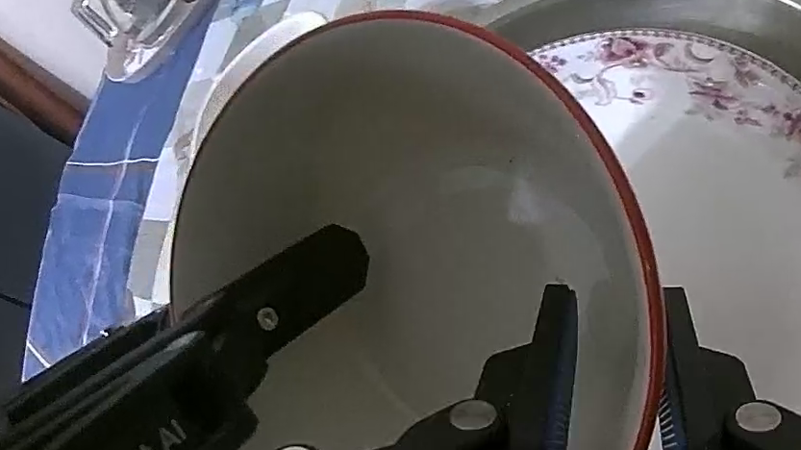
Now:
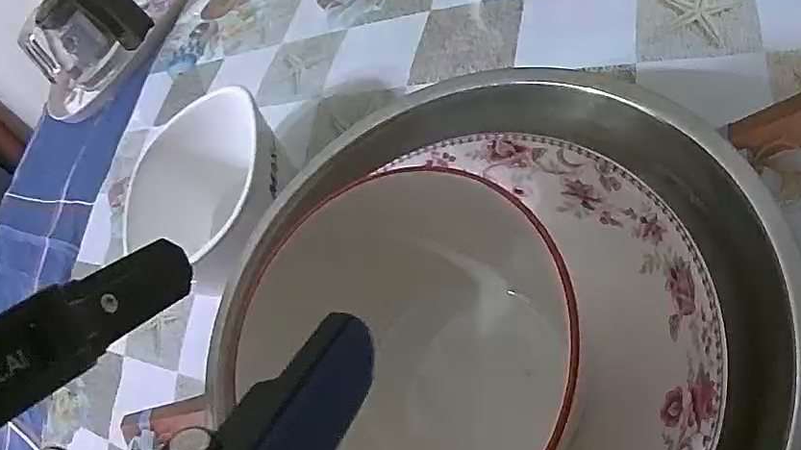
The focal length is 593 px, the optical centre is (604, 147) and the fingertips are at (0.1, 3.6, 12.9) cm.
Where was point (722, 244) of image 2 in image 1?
out of view
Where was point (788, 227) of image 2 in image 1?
out of view
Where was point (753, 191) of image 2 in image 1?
out of view
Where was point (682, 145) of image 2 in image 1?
out of view
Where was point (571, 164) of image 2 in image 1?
[701, 59]
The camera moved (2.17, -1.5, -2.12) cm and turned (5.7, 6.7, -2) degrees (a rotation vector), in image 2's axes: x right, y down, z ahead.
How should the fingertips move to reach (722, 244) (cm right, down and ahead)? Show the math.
In image 1: out of view, so can't triangulate
Depth by eye ≈ 18.7 cm
Right of the camera = (x - centre x) × depth / focal length = (722 - 604) × 18.7 / 593 = 3.7 cm
Down from the camera = (y - centre y) × depth / focal length = (244 - 147) × 18.7 / 593 = 3.1 cm
From the fingertips = (right, down, depth) - fingertips = (3.7, 3.1, 18.7) - (0.1, 3.6, 12.9) = (3.6, -0.5, 5.8) cm
Would closing now pinch that exact spot? no
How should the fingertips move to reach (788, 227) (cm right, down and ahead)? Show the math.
In image 1: out of view, so can't triangulate
Depth by eye ≈ 17.8 cm
Right of the camera ≈ 5.7 cm
Down from the camera ≈ 2.5 cm
From the fingertips = (right, down, depth) - fingertips = (5.7, 2.5, 17.8) - (0.1, 3.6, 12.9) = (5.6, -1.1, 4.9) cm
Would closing now pinch that exact spot? no
